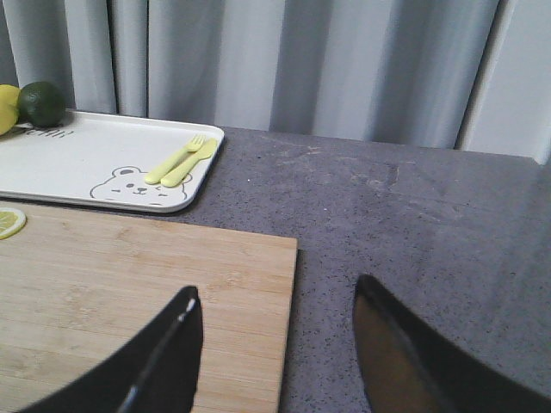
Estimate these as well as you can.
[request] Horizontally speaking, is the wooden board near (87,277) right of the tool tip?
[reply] No
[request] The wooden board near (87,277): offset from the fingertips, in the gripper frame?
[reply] 6.4 inches left; 4.8 inches down; 8.6 inches forward
